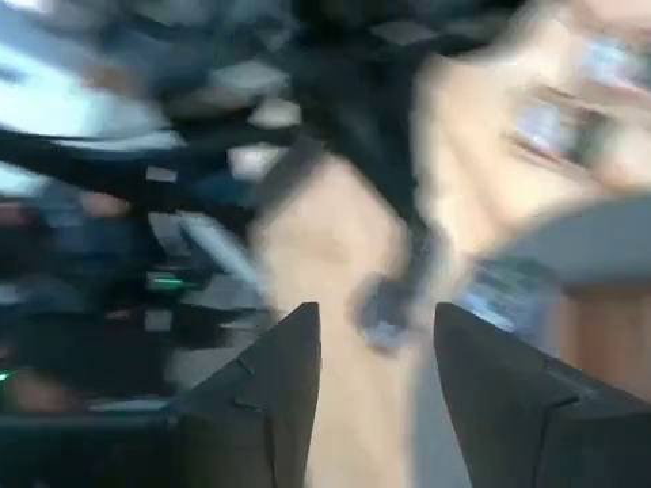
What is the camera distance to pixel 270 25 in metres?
0.18

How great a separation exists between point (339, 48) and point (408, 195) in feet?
0.22

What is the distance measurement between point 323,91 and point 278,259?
46.2 cm

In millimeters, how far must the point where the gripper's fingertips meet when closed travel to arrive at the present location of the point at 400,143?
100

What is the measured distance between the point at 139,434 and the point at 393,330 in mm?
415

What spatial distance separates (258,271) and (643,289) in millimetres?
481

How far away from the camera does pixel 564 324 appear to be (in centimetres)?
32.3

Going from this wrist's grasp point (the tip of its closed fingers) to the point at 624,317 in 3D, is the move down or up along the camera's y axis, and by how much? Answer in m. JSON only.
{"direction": "down", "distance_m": 0.032}

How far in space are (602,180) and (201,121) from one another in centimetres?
30.4

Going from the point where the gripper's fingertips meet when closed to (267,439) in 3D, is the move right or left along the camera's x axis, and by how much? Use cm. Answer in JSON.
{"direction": "left", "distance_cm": 2.1}

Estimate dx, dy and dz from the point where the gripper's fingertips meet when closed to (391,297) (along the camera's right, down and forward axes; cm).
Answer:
(5.4, 3.6, 34.0)

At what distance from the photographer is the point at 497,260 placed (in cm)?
37.9

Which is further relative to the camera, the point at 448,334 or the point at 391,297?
the point at 391,297

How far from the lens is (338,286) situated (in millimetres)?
527

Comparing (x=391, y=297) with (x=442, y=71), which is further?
(x=442, y=71)

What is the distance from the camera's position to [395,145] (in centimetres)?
18.4

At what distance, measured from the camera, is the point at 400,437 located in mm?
412

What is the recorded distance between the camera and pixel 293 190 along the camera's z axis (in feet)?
2.12

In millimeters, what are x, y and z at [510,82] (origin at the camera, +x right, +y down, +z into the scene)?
(179, -157, 418)

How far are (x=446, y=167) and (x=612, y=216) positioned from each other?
6.59 inches

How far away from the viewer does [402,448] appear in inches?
16.06

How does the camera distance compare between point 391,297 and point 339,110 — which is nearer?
point 339,110

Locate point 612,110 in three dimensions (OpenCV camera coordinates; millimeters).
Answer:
(227, -106, 338)

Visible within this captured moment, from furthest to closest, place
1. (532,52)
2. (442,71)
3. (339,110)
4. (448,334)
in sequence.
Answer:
(442,71) → (532,52) → (339,110) → (448,334)

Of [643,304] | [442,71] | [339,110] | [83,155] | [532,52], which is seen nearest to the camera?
[339,110]

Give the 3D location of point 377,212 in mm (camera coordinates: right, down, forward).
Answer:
(61, -37, 509)

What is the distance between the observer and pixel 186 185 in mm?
613
